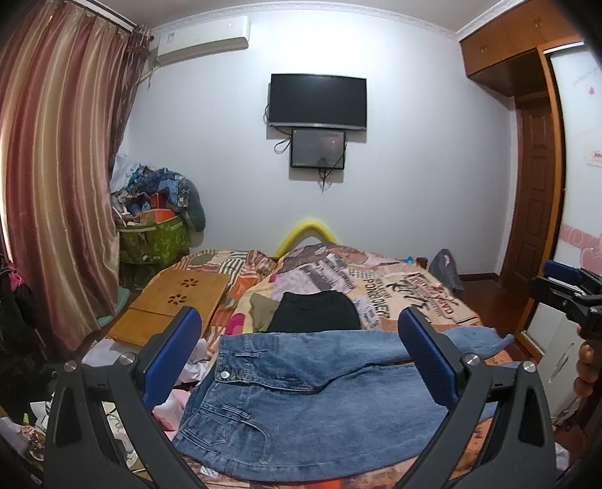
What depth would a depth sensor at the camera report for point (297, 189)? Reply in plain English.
The depth of point (297, 189) is 5.8ft.

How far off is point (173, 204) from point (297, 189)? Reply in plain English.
The distance separating point (297, 189) and point (173, 204) is roughly 3.1ft.

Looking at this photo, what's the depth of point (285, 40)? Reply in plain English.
From the lens, point (285, 40) is about 4.5ft away.

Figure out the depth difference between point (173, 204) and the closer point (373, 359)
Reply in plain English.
The distance from the camera to point (173, 204) exceeds that to point (373, 359) by 3.8ft.

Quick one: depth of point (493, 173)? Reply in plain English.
The z-distance from the camera to point (493, 173) is 5.5ft.

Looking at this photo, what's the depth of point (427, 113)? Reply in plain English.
In this image, the depth of point (427, 113) is roughly 5.1ft.

